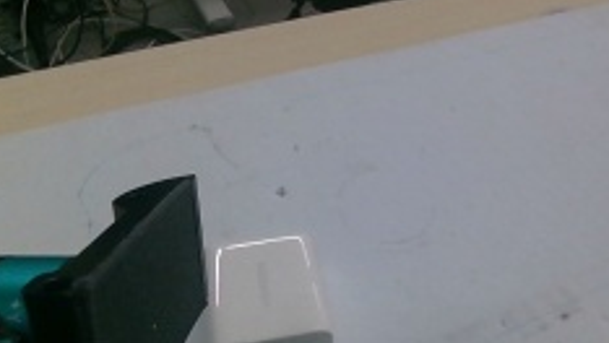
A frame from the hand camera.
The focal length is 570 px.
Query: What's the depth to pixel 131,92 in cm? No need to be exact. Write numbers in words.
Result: Thirty-six centimetres
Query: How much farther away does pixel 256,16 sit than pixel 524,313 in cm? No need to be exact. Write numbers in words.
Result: One hundred thirty-five centimetres
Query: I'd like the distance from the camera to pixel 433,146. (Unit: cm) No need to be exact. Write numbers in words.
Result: Thirty-two centimetres
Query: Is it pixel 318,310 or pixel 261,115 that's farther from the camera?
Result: Pixel 261,115
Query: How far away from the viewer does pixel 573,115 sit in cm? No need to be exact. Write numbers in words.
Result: Thirty-four centimetres
